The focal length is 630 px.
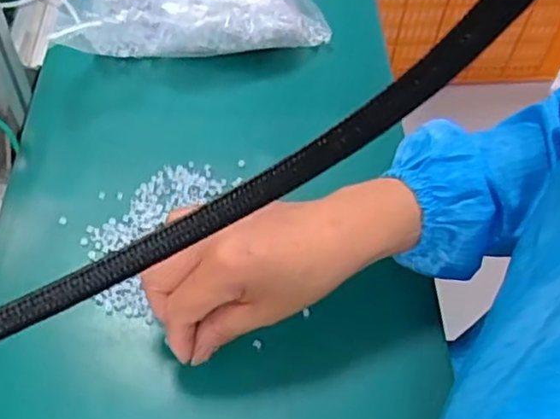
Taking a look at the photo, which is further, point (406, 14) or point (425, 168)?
point (406, 14)

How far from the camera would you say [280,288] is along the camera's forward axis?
1.164 ft

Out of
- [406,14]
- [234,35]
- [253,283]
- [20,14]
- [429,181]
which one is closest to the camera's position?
[253,283]

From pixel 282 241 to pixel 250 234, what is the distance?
0.019 meters

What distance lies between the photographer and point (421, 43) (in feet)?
5.090

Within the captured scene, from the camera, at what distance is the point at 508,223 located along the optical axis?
1.293 feet

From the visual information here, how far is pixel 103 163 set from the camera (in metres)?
0.478

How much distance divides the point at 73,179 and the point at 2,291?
0.305ft

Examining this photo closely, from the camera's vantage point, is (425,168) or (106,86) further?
(106,86)

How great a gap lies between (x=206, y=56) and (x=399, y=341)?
29.4 centimetres

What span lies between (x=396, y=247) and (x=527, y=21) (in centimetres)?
134.8

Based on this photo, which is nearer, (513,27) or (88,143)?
(88,143)

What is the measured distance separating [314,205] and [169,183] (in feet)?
0.467

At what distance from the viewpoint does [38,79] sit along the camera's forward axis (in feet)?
1.635

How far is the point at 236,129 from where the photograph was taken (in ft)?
1.677

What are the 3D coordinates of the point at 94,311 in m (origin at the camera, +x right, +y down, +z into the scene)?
(-0.118, 0.065, 0.410)

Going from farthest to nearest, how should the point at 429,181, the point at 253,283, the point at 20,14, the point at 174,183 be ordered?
the point at 20,14 > the point at 174,183 > the point at 429,181 > the point at 253,283

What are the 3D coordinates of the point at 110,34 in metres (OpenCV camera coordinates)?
(-0.142, -0.148, 0.537)

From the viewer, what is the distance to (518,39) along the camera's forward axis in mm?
1548

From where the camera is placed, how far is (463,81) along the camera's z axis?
1.650 meters

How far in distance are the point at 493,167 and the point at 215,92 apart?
0.803 feet

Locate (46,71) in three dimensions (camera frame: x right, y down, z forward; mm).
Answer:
(-183, -109, 502)

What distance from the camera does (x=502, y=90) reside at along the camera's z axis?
1.658m
